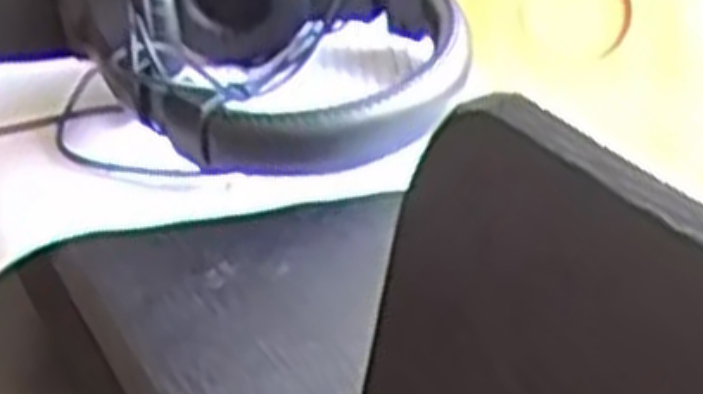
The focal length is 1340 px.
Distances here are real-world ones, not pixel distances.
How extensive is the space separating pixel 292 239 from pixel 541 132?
0.782ft

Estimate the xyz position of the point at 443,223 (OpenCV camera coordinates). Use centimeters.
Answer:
(2.5, 0.7, 36.7)

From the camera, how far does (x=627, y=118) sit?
0.72 metres

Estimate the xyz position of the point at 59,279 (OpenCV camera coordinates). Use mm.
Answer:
(-128, 36, 586)

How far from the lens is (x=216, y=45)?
0.73 m

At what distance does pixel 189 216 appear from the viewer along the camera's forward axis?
1.930ft

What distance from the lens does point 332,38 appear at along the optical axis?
693 millimetres

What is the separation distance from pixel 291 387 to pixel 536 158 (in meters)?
0.16

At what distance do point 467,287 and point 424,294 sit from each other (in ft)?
0.08

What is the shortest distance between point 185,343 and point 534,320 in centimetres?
19.2

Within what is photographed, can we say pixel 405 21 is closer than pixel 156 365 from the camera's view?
No

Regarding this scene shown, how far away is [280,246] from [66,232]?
0.11 m

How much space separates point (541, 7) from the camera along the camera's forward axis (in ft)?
2.32

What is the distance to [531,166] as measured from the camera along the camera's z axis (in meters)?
0.33

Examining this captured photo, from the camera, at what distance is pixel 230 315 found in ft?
1.66

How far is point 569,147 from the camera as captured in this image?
1.046 ft

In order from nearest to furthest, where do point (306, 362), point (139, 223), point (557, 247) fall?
point (557, 247) → point (306, 362) → point (139, 223)

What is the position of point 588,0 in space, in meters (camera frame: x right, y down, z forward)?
(0.125, -0.103, 0.708)

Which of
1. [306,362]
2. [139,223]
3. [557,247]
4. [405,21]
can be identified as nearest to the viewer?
[557,247]

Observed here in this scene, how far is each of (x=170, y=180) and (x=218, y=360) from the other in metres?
0.15

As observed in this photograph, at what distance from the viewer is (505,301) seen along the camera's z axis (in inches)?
13.40

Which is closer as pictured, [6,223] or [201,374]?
[201,374]

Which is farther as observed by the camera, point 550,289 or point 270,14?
point 270,14
